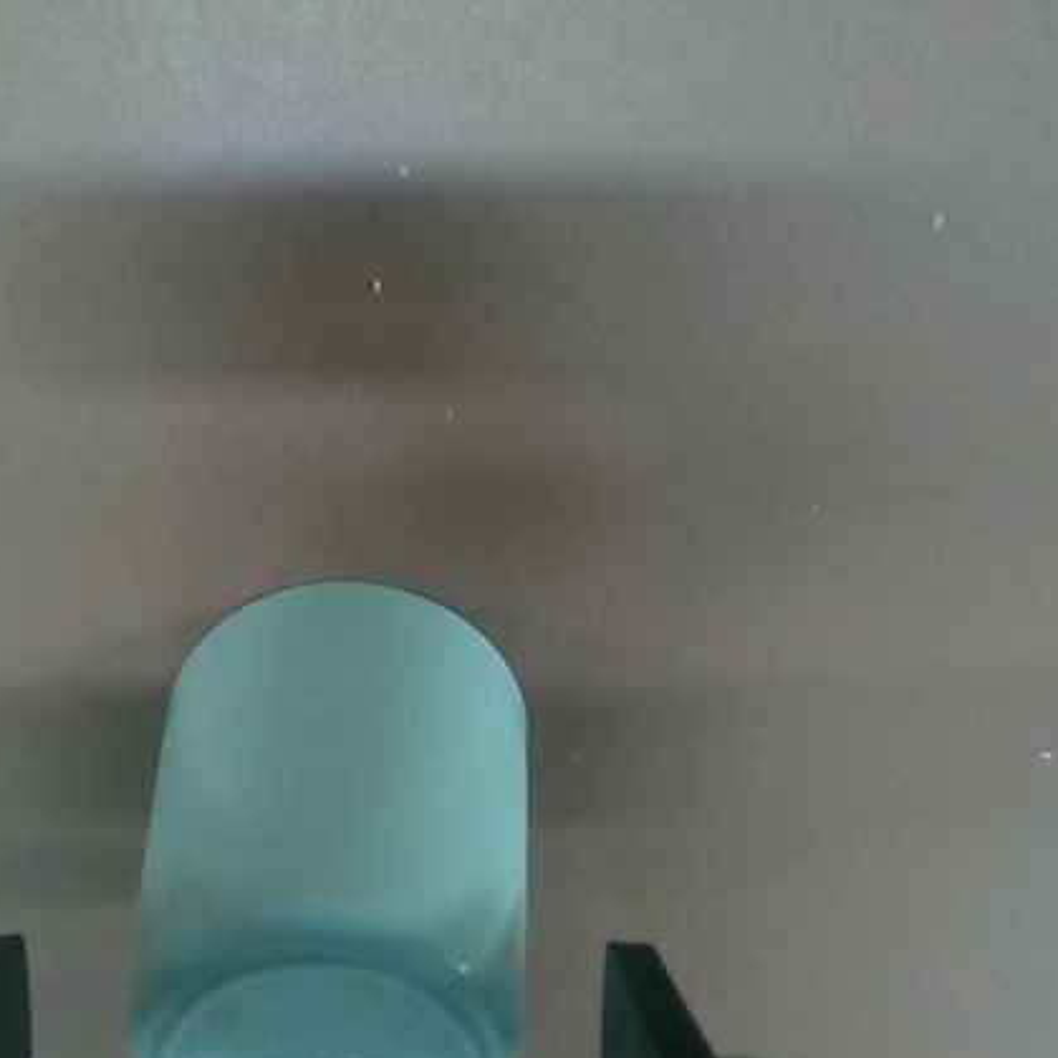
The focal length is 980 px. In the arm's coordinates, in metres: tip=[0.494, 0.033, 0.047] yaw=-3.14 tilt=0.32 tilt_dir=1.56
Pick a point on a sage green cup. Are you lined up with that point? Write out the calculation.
Sage green cup: pixel (332, 885)
Where the gripper would land: (325, 965)
Error right in the picture ≈ 0.003 m
Error up in the picture ≈ 0.034 m
Picture right, in the arm's axes = (cos(yaw), sin(yaw)) = (cos(-3.14), sin(-3.14)) = (-1.000, -0.002)
Picture up, in the arm's axes = (-sin(yaw), cos(yaw)) = (0.002, -1.000)
Move = error right · picture right + error up · picture up = 0.003 · (-1.000, -0.002) + 0.034 · (0.002, -1.000) = (-0.003, -0.034) m
Goal = tip + move = (0.494, 0.033) + (-0.003, -0.034) = (0.491, -0.001) m
Length of the move = √((-0.003)² + (-0.034)²) = 0.034 m
Lined up (within 0.02 m)? 0.034 ≥ 0.02, so no
